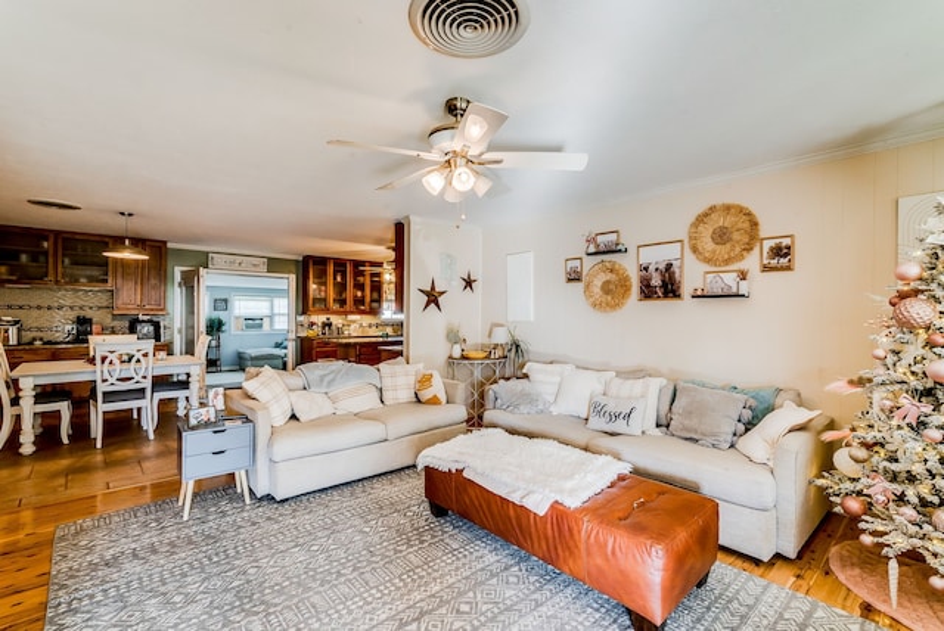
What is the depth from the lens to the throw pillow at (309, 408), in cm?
350.6
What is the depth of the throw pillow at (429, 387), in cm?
407.8
